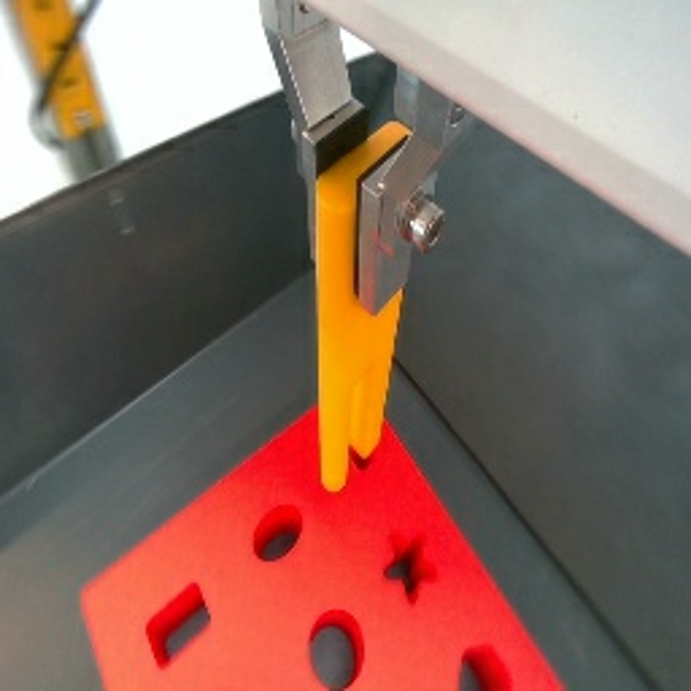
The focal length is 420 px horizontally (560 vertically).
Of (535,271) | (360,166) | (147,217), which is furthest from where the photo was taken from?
(535,271)

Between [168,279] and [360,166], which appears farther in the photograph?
[168,279]

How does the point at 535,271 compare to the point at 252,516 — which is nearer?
the point at 252,516

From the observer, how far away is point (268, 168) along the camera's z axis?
0.391 meters

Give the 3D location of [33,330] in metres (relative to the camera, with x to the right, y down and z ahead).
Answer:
(-0.223, -0.008, 0.306)

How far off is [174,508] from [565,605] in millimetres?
325

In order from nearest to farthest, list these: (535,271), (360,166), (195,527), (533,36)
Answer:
(533,36), (360,166), (195,527), (535,271)

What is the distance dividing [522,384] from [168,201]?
1.049 ft

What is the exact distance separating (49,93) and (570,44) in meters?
0.363

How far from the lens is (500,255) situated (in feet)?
1.227

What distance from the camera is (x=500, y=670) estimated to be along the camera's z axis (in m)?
0.275

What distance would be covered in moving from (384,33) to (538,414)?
33.2cm

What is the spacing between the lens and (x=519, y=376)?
1.201 feet

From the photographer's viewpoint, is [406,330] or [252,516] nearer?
[252,516]

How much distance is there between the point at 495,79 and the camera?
7.0 centimetres

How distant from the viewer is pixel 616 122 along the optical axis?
6.1cm

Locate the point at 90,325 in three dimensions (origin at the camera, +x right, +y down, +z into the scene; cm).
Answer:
(-19.7, -1.2, 33.3)

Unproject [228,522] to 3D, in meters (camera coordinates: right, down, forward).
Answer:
(-0.077, 0.094, 0.296)

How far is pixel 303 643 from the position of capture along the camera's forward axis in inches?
10.48

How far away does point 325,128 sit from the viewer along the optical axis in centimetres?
12.3

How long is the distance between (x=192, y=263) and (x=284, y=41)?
11.42 inches

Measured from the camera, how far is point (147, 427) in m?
0.375

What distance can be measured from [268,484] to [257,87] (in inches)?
11.19
